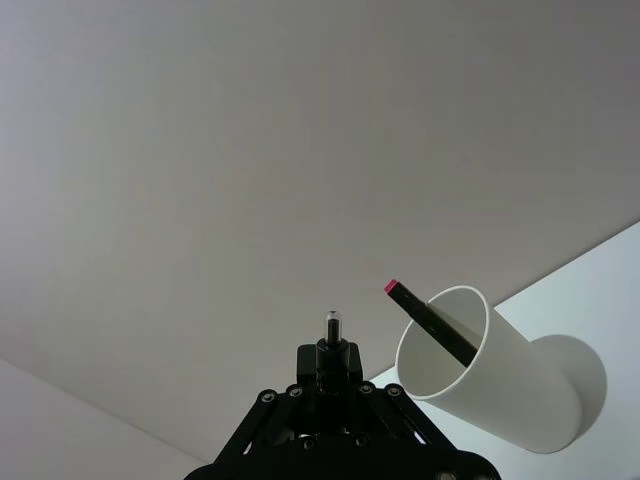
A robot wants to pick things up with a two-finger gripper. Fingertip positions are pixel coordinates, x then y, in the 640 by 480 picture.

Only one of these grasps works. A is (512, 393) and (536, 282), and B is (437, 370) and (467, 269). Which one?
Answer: B

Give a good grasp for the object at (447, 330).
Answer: [[389, 392], [428, 288]]

